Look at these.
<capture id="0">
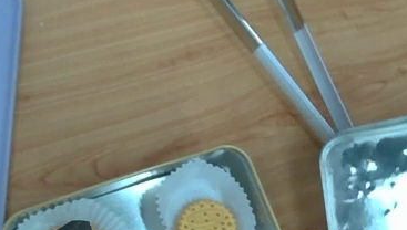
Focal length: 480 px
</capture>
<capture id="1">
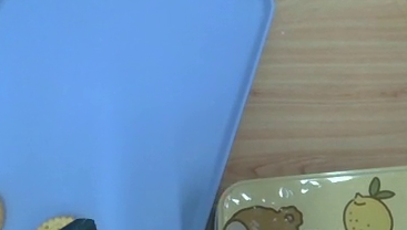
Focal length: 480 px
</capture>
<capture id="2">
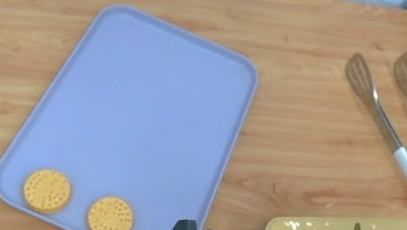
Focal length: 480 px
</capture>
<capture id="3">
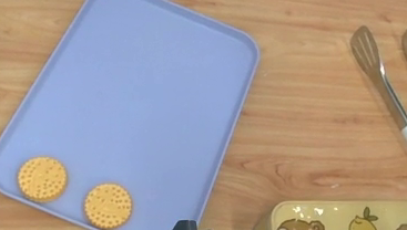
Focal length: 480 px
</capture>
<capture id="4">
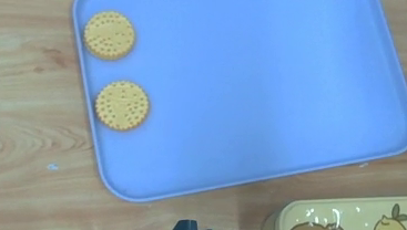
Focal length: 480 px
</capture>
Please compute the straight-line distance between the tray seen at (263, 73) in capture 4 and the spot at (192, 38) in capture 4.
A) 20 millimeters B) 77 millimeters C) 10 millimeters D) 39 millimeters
B
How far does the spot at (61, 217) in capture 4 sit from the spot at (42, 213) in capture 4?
16 millimeters.
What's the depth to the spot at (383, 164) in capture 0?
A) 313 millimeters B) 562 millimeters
A
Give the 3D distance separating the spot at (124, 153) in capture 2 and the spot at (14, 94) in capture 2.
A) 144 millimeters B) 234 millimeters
A
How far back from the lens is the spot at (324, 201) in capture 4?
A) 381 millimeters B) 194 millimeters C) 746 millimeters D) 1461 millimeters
A
